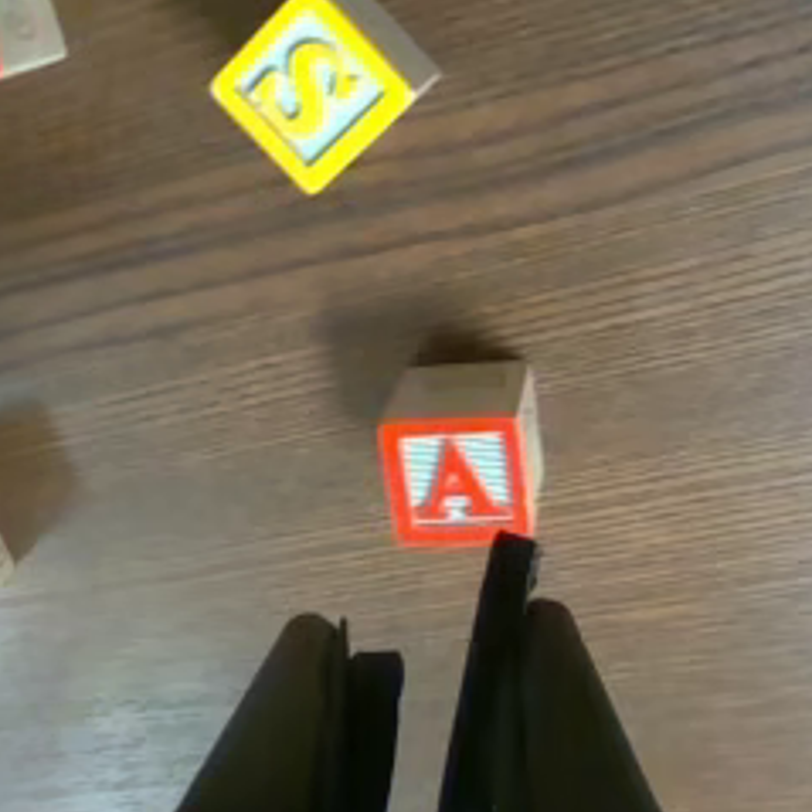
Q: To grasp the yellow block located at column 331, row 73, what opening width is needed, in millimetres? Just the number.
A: 37
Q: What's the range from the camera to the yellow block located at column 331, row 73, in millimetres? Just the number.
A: 215
